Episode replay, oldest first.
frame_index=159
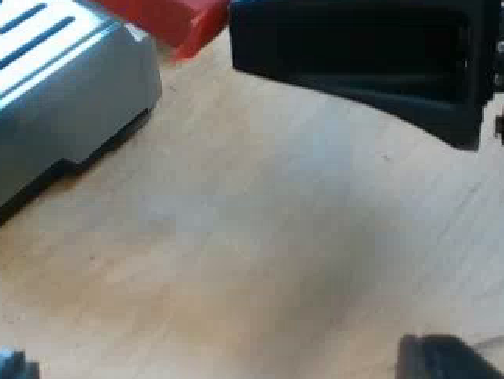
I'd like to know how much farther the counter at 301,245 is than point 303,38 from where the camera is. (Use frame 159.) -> About 6.8 inches.
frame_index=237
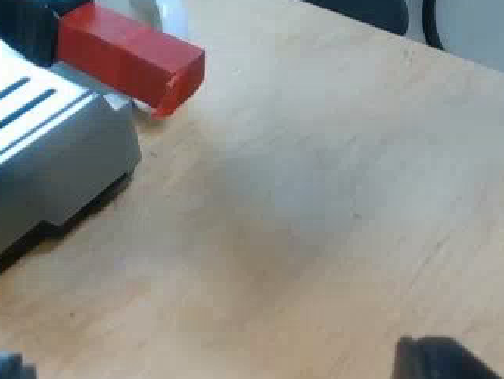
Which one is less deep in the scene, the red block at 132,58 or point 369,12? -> The red block at 132,58.
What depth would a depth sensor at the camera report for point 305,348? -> About 16.7 inches.
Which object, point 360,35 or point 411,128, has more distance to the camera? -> Point 360,35.
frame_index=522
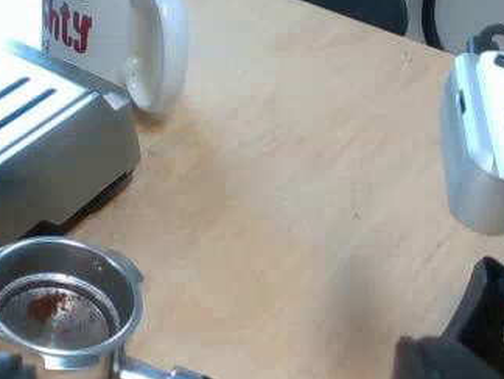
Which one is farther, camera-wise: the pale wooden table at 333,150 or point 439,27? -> Point 439,27.
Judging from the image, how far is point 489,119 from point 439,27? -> About 49.0 inches.
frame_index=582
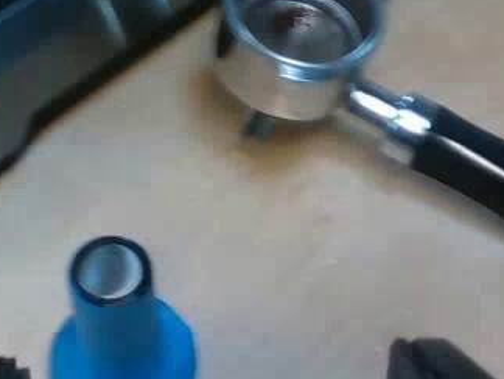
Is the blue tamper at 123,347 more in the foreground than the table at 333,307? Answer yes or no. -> Yes.
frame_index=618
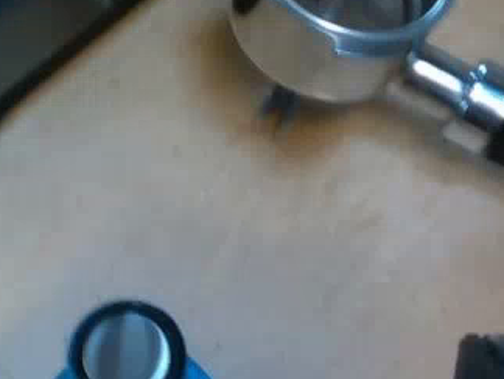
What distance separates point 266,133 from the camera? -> About 12.1 inches.
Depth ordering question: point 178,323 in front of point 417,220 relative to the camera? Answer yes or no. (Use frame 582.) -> Yes.
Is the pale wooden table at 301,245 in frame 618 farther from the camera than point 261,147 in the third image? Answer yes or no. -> No.
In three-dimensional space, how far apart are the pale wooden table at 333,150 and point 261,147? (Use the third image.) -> About 1.7 inches.
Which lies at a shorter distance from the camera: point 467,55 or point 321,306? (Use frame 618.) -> Point 321,306.
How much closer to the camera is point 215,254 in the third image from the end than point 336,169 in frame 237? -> 3.0 inches.
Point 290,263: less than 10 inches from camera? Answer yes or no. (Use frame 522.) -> No.
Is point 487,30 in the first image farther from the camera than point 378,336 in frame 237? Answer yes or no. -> No.
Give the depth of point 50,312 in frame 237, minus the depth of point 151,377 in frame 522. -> 2.7 inches.
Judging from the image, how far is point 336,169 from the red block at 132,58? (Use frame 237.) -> About 10.4 inches.
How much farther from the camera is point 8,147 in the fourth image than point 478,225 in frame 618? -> 2.2 inches.
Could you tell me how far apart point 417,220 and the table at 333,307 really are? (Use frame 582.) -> About 2.1 inches.
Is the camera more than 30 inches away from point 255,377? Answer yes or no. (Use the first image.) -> No.
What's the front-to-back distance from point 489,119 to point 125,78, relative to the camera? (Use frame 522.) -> About 9.6 inches.
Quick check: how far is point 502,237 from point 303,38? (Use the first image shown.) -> About 9.2 inches.
